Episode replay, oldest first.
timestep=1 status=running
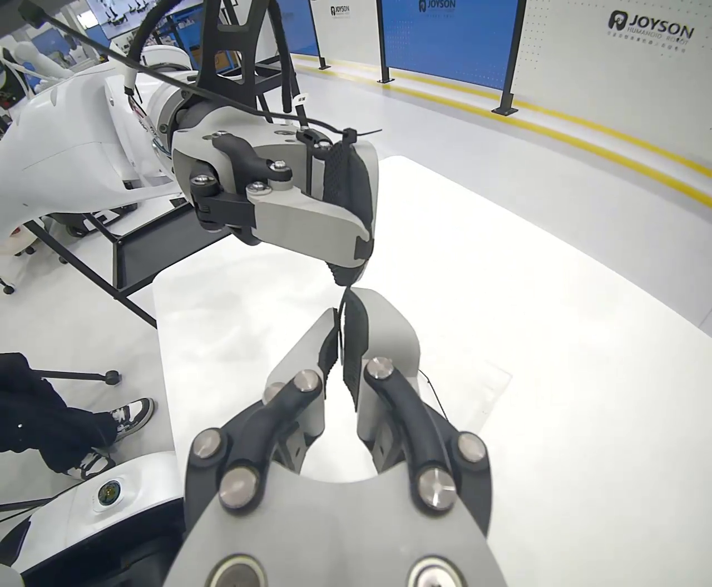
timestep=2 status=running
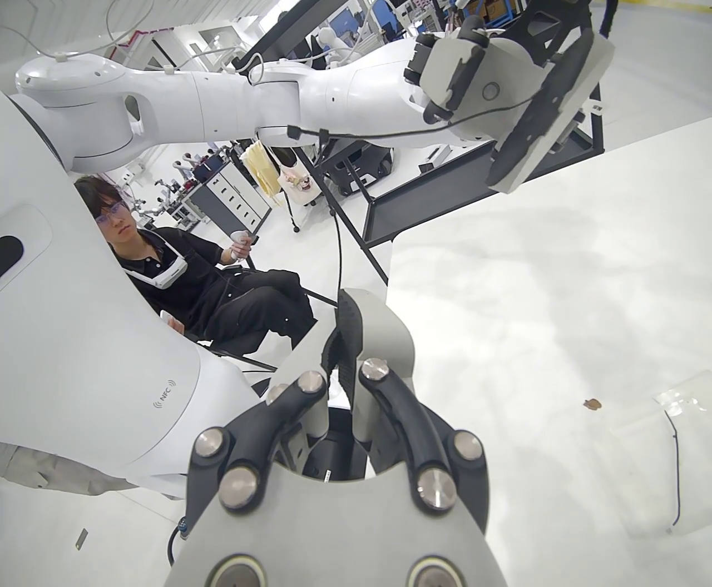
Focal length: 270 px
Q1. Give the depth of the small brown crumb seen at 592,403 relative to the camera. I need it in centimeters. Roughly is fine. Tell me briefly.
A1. Somewhere near 25 centimeters.

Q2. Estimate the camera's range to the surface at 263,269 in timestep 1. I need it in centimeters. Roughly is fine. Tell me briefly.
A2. Roughly 44 centimeters from the viewpoint.

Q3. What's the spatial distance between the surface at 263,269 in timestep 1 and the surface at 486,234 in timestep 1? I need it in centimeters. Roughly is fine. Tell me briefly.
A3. approx 36 centimeters

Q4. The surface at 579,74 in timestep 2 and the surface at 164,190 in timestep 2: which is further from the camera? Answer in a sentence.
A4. The farther one is the surface at 164,190 in timestep 2.

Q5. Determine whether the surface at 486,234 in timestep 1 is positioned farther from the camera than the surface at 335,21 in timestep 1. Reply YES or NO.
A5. NO.

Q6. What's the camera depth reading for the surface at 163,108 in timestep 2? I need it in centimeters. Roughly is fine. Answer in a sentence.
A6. Its depth is about 34 centimeters.

